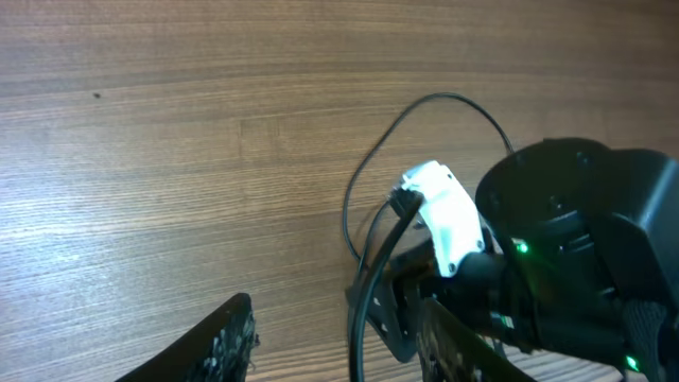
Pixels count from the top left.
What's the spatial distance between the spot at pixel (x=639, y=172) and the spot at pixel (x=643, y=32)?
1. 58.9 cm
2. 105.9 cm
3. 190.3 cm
1.
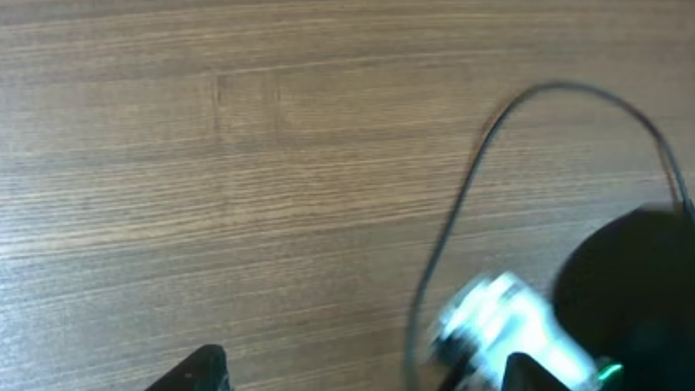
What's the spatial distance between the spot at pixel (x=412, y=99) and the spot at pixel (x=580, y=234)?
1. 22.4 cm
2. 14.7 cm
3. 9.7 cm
2.
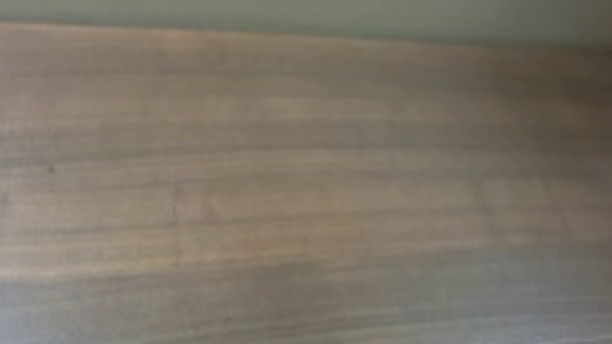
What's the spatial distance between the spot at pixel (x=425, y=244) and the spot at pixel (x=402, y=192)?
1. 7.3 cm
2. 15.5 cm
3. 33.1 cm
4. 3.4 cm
1.
